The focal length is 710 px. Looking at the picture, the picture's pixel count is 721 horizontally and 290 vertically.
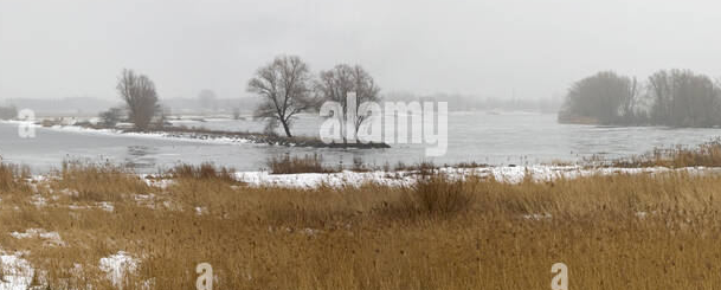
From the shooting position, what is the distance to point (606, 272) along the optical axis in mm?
7470

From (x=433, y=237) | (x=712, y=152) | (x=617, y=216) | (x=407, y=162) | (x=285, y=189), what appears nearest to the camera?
(x=433, y=237)

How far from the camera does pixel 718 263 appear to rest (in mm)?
7980

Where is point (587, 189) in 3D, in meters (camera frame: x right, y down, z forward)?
(5.57, 1.10, 17.06)

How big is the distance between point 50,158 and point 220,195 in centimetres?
2722

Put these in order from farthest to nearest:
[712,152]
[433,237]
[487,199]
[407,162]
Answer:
[407,162]
[712,152]
[487,199]
[433,237]

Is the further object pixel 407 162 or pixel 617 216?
pixel 407 162

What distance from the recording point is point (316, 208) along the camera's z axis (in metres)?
15.4

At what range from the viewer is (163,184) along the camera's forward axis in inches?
870

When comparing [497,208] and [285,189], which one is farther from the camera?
[285,189]

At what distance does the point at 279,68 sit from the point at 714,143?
46.2 meters

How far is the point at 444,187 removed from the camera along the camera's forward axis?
14.7 m

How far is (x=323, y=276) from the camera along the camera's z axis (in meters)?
8.10

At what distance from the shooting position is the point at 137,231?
40.7 ft

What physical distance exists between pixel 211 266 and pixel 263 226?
13.2 ft

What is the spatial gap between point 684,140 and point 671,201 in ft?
152

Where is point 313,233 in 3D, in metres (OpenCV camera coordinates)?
(-0.78, 1.48, 11.70)

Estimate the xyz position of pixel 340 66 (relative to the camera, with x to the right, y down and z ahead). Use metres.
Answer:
(-2.00, -7.96, 72.90)

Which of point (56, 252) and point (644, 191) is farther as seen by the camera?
point (644, 191)

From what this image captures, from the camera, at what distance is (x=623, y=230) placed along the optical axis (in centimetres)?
1065

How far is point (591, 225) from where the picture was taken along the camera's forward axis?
37.2ft

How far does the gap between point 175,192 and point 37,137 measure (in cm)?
6277

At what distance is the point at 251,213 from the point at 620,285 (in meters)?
9.21
